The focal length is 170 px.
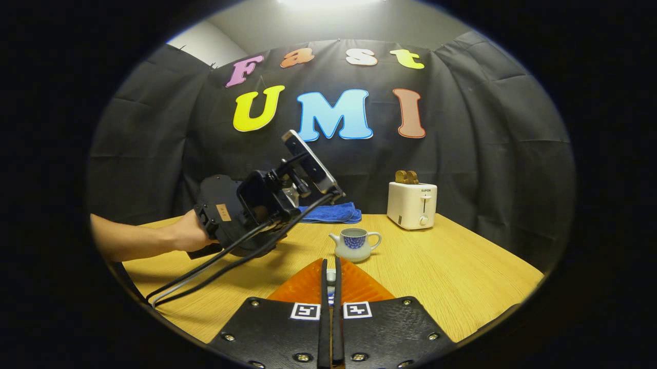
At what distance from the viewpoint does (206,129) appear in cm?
73.2

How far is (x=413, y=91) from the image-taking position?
627 millimetres

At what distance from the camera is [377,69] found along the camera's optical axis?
2.121 feet

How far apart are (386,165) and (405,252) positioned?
46.7cm

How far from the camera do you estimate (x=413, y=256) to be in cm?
30.6

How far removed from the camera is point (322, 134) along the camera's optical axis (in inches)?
27.51

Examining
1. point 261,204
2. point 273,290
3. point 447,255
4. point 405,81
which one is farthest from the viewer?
point 405,81

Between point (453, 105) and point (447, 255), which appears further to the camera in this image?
point (453, 105)

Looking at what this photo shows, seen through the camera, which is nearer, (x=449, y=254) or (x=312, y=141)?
(x=449, y=254)

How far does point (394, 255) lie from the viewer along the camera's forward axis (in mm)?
326

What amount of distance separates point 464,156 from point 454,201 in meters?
0.251

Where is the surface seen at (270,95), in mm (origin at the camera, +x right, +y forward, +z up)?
(-315, 710, 576)

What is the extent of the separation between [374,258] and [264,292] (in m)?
0.243

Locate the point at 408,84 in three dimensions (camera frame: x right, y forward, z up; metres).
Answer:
(0.425, 0.628, 0.635)

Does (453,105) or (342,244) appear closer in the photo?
(342,244)

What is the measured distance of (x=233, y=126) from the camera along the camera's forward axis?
718 millimetres

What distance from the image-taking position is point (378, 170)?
2.282 ft

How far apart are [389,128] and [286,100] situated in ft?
1.752

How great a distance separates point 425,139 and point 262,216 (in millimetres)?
787

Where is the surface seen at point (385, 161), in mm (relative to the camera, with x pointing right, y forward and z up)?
(252, 687, 138)

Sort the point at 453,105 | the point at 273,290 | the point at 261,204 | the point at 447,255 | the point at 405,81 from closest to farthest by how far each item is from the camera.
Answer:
the point at 261,204 < the point at 273,290 < the point at 447,255 < the point at 453,105 < the point at 405,81

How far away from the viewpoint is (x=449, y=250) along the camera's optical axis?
29.8 centimetres

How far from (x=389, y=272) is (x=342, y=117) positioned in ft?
2.301
